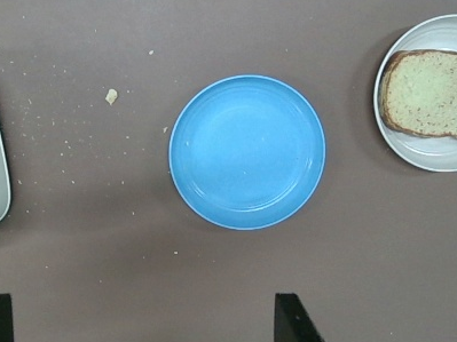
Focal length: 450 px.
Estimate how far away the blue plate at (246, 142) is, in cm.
57.9
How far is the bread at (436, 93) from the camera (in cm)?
57.2
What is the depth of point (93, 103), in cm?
57.4
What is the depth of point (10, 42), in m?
0.56
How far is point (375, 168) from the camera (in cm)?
59.2
